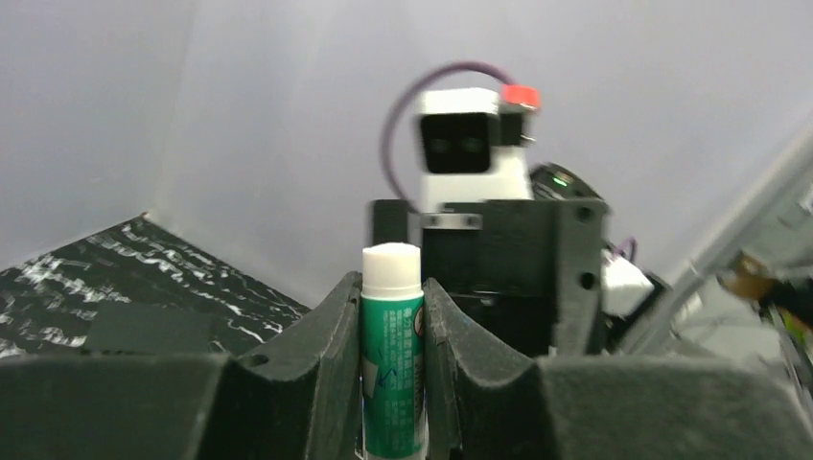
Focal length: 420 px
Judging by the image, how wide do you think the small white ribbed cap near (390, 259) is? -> Roughly 1.7 cm.
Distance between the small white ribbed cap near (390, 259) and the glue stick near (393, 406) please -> They're about 4.2 cm apart.
